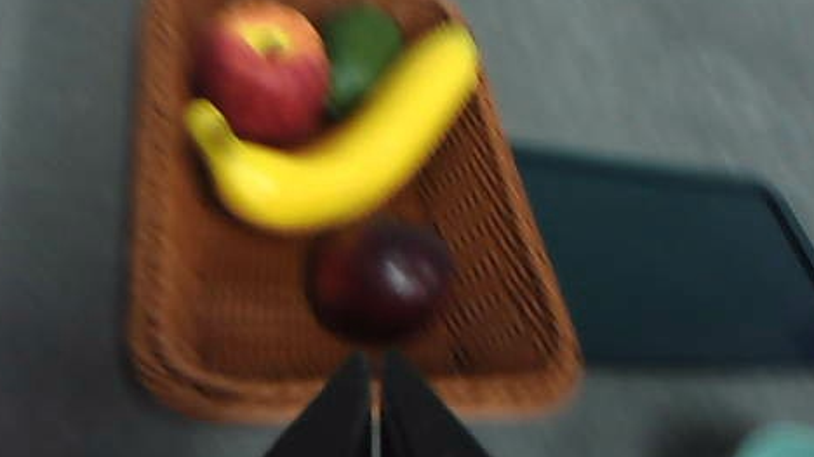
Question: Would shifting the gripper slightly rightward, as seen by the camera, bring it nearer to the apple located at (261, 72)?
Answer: no

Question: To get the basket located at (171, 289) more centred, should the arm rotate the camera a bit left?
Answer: yes

